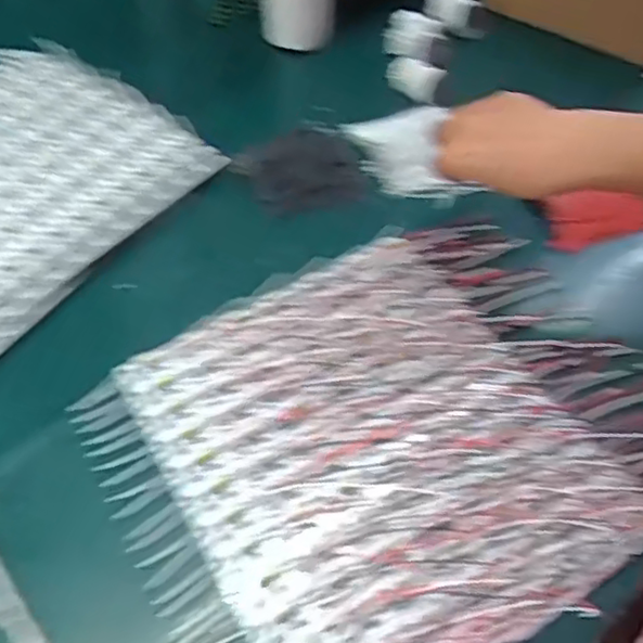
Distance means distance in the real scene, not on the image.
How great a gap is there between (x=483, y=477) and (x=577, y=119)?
9.32 inches

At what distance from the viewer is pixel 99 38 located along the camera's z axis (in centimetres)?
90.8

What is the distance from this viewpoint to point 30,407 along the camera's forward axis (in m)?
0.508

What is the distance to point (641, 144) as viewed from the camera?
0.433 meters

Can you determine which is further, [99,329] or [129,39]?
[129,39]

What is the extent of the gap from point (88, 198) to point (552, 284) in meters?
0.383

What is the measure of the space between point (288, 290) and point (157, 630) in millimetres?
254

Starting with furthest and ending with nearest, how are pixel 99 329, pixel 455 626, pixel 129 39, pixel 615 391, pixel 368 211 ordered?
pixel 129 39, pixel 368 211, pixel 99 329, pixel 615 391, pixel 455 626

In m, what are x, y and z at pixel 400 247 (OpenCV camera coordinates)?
(0.065, -0.061, 0.573)

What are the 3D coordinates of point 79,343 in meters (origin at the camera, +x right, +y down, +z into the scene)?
(-0.182, 0.016, 0.544)

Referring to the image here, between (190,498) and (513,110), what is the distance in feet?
1.093

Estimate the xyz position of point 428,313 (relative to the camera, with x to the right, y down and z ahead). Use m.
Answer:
(0.081, -0.006, 0.529)

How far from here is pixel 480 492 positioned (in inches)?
17.52

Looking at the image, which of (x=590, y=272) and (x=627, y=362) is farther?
(x=590, y=272)

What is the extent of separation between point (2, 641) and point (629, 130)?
480 mm

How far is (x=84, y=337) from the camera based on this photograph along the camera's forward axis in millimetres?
546

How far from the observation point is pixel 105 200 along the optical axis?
584mm

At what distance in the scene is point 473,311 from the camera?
0.531 m

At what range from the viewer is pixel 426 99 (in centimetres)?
69.1

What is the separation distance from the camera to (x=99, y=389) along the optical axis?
50.5 centimetres

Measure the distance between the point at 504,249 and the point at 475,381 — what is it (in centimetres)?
13.1

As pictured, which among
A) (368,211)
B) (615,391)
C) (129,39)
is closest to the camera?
(615,391)

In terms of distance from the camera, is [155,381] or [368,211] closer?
[155,381]
